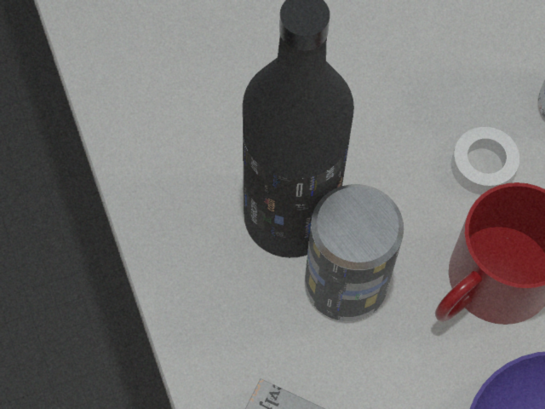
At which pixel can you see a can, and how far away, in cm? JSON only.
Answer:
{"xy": [352, 251], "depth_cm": 88.2}

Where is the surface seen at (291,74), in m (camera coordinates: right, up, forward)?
(0.012, 0.081, 0.788)

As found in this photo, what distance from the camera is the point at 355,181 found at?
103.8cm

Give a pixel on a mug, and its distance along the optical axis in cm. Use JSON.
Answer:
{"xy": [501, 251], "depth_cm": 101.1}

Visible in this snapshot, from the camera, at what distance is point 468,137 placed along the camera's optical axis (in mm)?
1035

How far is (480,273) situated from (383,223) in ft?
0.297

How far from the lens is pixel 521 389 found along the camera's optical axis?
37.65 inches

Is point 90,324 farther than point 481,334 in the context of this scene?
Yes

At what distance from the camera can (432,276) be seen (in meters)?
1.006

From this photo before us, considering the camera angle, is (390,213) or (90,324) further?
(90,324)

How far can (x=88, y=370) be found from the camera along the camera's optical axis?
5.772 ft

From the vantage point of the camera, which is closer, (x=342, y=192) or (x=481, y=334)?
(x=342, y=192)

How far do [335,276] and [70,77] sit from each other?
318 millimetres

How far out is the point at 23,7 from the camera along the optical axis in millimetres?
1997

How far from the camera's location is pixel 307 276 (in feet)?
3.162

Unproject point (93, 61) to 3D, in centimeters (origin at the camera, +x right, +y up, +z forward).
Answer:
(-15.4, 12.2, 108.0)

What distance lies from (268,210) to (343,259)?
8.3 cm

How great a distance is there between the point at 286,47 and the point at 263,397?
11.54 inches

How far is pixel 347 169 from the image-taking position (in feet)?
3.420
